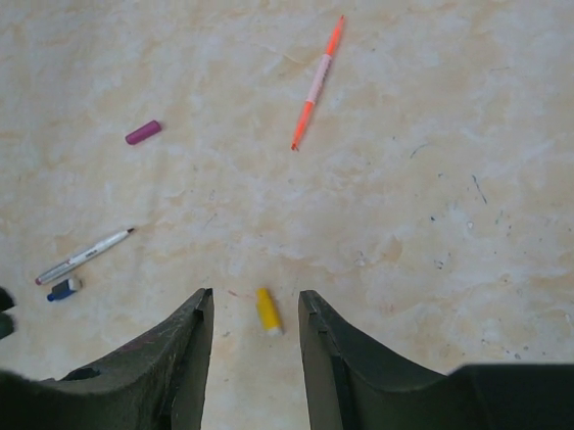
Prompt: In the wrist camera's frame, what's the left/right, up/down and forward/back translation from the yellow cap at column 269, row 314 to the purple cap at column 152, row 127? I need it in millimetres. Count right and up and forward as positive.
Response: -123, 181, 104

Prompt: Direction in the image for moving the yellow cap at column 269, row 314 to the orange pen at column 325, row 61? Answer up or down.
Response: up

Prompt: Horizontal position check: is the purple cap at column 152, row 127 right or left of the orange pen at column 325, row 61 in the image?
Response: left

